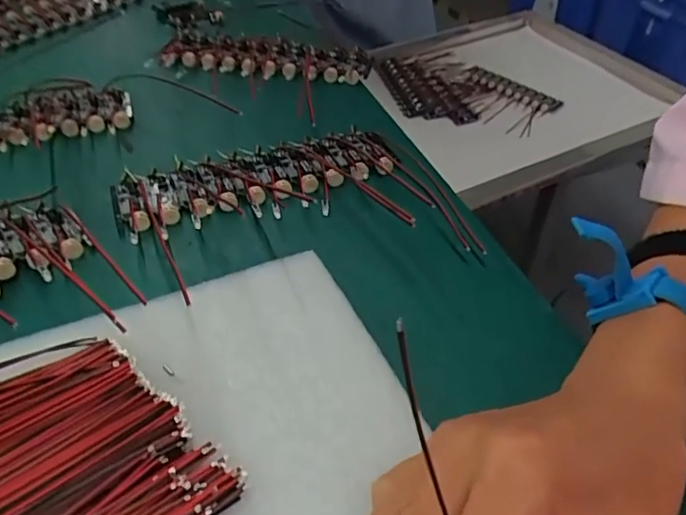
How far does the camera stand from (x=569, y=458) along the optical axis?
0.154 meters

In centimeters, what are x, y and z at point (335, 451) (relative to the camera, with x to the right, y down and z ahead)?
(-0.3, 7.0, 21.2)

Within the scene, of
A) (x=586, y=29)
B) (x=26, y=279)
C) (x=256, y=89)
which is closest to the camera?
(x=26, y=279)

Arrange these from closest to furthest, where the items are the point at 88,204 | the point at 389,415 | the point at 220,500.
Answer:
the point at 220,500 → the point at 389,415 → the point at 88,204

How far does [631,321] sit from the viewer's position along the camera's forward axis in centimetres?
23.8

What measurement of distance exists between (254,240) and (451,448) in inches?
6.71

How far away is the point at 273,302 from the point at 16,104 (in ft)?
0.841

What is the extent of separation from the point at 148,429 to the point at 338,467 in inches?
2.68

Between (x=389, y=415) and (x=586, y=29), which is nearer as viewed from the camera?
(x=389, y=415)

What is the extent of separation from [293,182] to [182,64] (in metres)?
0.180

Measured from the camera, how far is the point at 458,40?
3.587 ft

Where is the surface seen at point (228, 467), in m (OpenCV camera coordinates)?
(-0.040, 0.073, 0.204)

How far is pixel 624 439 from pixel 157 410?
15.2 cm

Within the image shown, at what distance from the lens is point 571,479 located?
0.152m

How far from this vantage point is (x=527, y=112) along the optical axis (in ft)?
2.983

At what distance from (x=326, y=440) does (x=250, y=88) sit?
277mm

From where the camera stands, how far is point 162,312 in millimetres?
258

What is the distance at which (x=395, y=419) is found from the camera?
0.731 ft

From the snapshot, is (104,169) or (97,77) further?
(97,77)

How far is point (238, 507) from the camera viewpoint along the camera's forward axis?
196 millimetres

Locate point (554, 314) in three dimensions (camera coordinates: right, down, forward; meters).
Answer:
(0.102, 0.028, 0.283)

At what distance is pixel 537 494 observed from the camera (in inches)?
5.82
